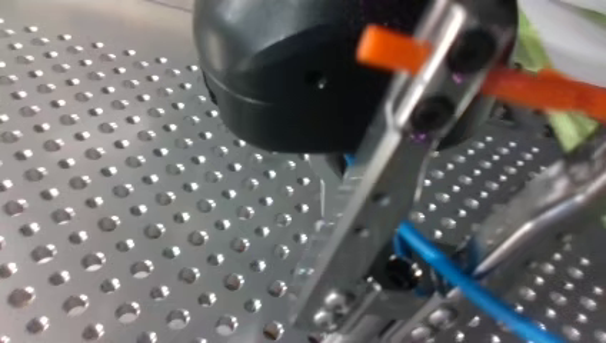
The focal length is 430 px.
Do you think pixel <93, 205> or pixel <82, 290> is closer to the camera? Pixel <82, 290> is in front.
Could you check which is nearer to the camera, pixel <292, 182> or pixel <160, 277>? Pixel <160, 277>, by the look of it.
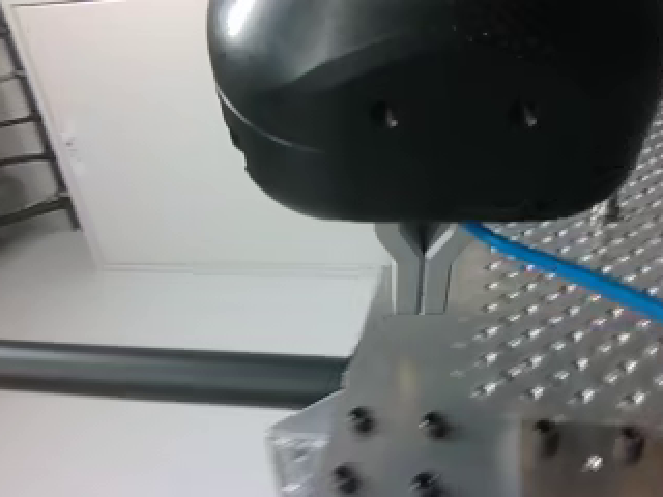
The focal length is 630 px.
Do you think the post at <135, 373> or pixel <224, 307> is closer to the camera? The post at <135, 373> is in front.
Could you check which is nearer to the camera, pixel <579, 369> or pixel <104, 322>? Pixel <579, 369>, by the look of it.
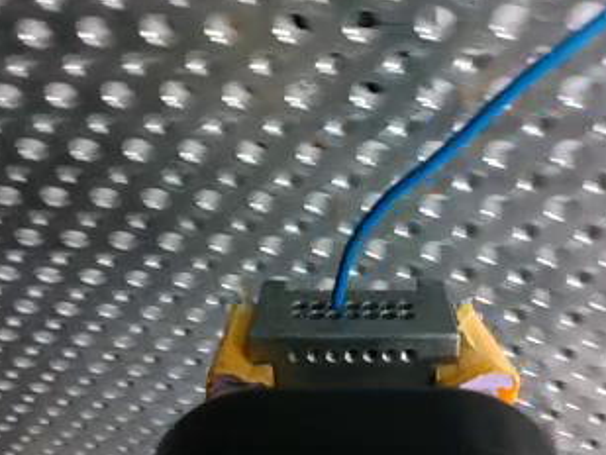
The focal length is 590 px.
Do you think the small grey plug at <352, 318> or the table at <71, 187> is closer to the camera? The small grey plug is in front.
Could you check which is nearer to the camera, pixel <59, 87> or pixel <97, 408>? Pixel <59, 87>, by the look of it.
